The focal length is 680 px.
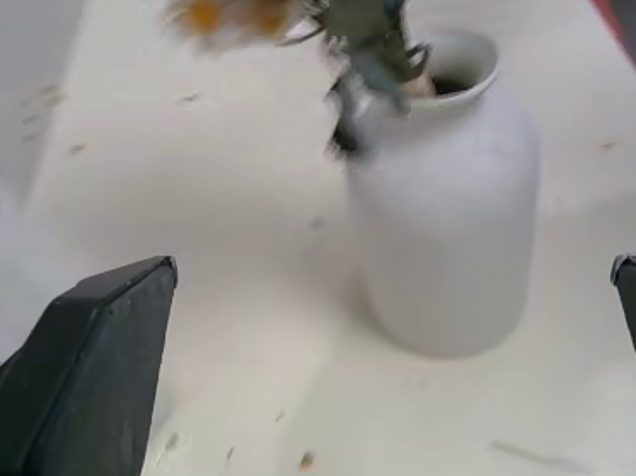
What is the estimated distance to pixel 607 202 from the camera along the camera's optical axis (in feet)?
1.123

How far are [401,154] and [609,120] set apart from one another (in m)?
0.206

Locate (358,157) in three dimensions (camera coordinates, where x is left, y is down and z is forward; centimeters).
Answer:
(-1.4, -2.8, 23.4)

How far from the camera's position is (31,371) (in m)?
0.068

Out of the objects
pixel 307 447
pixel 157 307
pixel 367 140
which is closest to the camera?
pixel 157 307

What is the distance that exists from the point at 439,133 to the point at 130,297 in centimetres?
16.6

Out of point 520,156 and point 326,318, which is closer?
point 520,156

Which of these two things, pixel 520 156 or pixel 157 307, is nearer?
pixel 157 307

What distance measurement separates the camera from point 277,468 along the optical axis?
0.932 feet

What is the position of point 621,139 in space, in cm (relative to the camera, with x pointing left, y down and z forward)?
(-16.9, -5.5, 37.0)

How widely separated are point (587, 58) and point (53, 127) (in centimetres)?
35.7

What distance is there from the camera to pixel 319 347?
0.318 m

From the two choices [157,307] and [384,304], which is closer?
[157,307]

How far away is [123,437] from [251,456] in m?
0.220

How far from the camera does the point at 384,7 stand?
193mm

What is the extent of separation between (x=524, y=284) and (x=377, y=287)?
6.5cm

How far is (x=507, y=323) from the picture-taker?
0.966ft

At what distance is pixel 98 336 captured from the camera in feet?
0.242

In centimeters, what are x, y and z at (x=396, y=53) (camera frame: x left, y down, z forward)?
(-2.5, -5.8, 21.1)

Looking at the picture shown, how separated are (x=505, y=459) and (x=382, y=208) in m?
0.115

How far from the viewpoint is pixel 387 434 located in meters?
0.285

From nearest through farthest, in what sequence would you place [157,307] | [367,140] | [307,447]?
1. [157,307]
2. [367,140]
3. [307,447]

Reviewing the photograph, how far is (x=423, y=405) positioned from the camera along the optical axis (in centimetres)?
29.0
